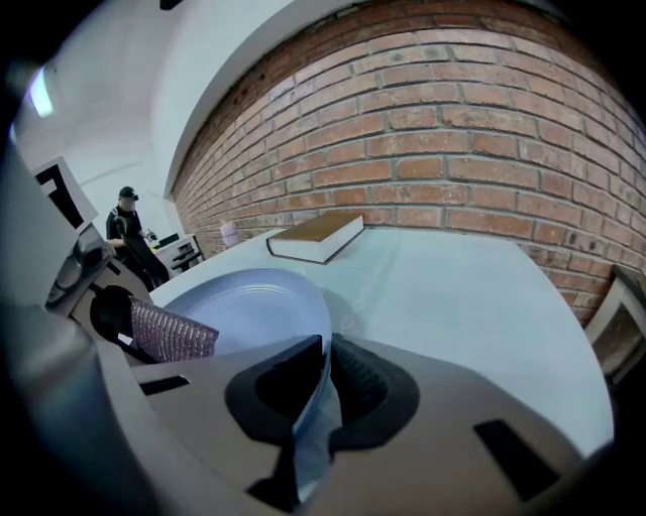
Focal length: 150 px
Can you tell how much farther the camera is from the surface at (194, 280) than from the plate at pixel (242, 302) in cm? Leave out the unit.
11.0
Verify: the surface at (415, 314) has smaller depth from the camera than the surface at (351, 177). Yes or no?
yes
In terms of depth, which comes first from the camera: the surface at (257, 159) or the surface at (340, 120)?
surface at (340, 120)
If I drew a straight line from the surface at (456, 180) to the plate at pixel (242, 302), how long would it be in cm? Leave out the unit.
46.8
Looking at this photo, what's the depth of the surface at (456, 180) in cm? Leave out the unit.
25.7
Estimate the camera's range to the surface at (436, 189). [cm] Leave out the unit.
29.0
